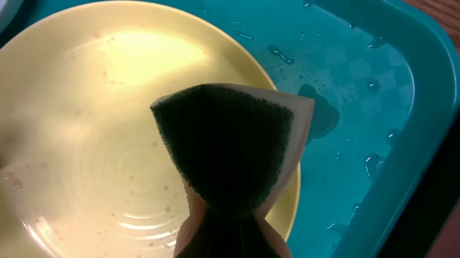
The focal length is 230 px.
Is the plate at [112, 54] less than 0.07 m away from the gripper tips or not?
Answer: no
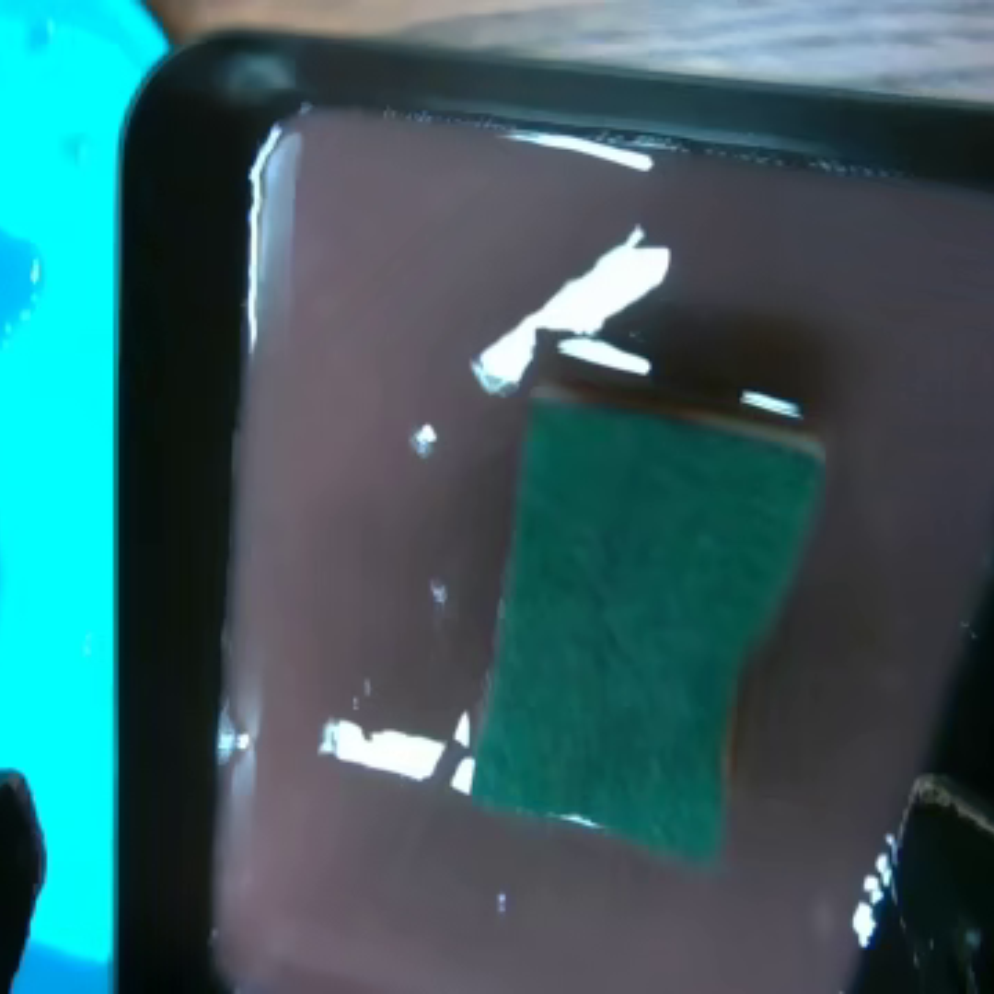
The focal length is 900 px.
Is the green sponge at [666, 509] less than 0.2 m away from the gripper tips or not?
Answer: yes
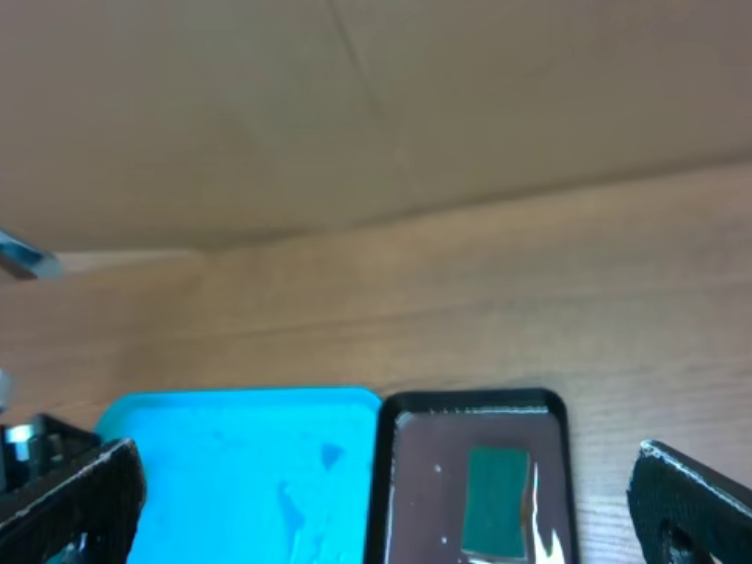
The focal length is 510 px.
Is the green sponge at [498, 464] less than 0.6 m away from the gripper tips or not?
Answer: yes
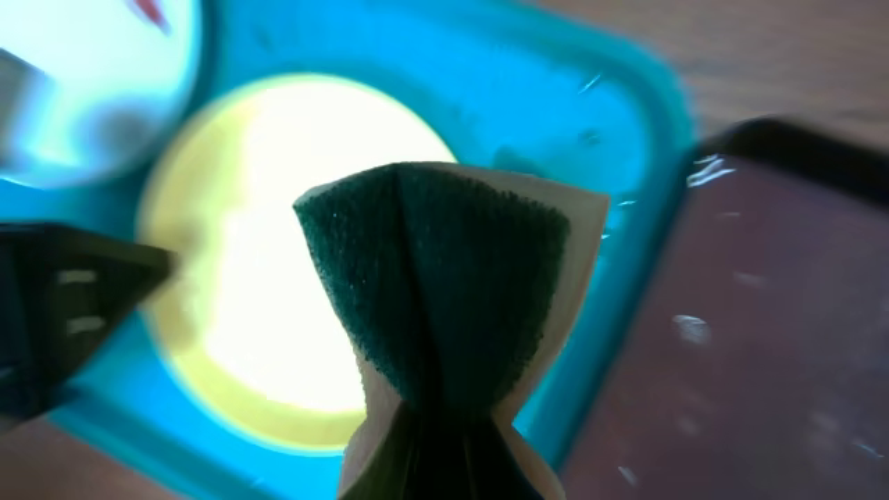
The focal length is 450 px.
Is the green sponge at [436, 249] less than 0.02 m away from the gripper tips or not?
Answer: no
